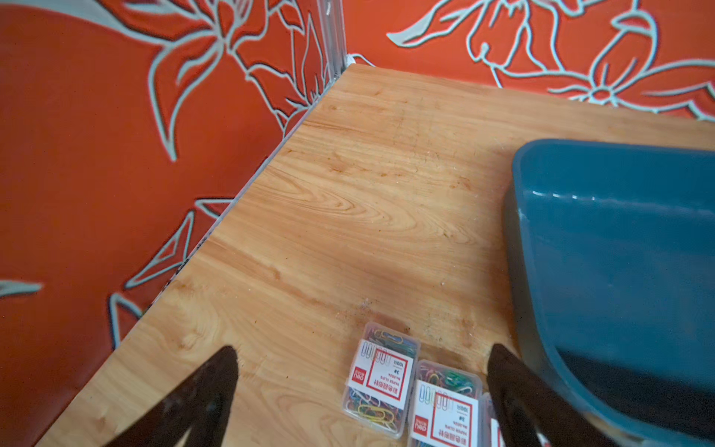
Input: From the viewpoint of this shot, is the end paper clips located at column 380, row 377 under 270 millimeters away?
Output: yes
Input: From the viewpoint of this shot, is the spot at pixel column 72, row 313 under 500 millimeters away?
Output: yes
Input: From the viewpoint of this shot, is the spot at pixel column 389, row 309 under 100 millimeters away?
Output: no
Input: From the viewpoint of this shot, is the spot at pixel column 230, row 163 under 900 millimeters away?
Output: yes
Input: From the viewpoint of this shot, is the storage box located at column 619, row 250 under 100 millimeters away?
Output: no
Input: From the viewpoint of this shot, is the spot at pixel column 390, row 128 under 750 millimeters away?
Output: yes
